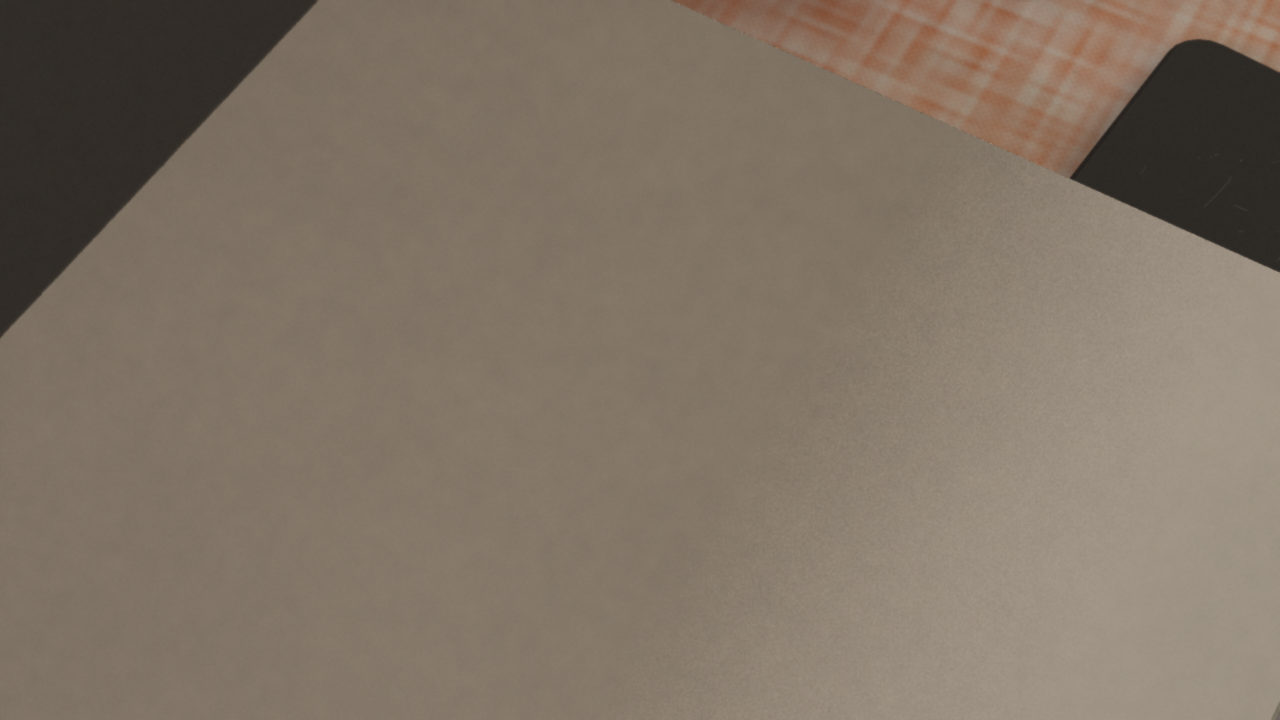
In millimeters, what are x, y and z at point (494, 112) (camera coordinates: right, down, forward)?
(-32, -55, 426)

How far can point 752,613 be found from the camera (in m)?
0.360

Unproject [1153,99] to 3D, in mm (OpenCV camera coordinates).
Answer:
(127, -64, 477)

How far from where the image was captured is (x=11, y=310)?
0.770 m

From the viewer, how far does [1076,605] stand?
1.181 feet

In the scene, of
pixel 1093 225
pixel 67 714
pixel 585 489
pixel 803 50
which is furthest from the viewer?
pixel 803 50

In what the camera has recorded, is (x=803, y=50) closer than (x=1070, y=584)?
No

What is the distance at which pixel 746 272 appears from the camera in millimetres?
402

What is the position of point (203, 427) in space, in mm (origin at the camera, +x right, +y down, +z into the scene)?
(-87, 13, 384)

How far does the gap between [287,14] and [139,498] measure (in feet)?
1.716

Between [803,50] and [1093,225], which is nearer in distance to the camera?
[1093,225]

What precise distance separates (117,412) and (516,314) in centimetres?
8.2

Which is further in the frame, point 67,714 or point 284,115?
point 284,115

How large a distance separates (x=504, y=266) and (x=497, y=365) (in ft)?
0.080

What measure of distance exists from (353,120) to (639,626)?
0.451 ft

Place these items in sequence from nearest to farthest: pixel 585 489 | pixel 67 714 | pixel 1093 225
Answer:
pixel 67 714 → pixel 585 489 → pixel 1093 225

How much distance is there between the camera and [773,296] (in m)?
0.398

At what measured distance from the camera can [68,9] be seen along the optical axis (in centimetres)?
72.1

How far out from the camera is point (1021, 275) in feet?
1.313

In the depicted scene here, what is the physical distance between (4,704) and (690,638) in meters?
0.126

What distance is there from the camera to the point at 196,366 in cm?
39.1

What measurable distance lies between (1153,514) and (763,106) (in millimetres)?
125

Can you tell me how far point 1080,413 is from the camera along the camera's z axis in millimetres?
382
